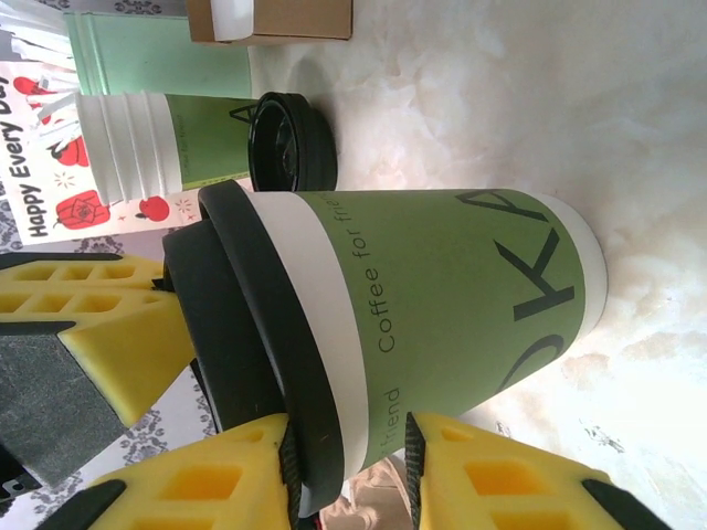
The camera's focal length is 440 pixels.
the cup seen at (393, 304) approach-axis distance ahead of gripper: 1.7 cm
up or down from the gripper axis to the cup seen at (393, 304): up
